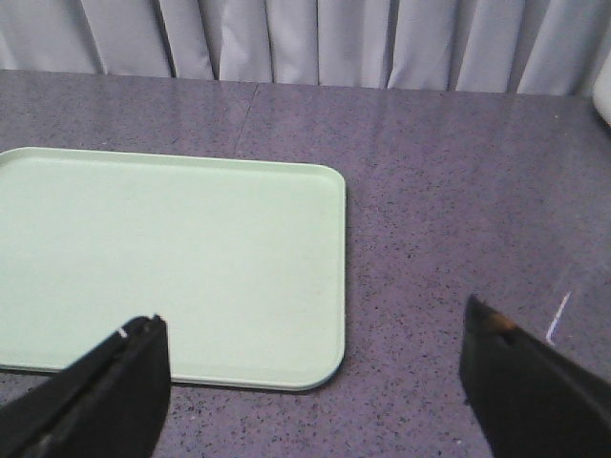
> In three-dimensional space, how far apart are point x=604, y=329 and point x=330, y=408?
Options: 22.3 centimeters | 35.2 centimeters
22.3 centimeters
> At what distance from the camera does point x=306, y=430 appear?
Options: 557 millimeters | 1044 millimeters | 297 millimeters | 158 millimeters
297 millimeters
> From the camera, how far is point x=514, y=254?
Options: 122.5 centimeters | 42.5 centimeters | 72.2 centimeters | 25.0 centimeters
42.5 centimeters
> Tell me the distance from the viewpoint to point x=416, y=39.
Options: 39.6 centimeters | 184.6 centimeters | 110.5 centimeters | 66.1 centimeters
66.1 centimeters
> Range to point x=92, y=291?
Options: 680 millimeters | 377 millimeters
377 millimeters
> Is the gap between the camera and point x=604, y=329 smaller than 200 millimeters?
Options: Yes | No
No
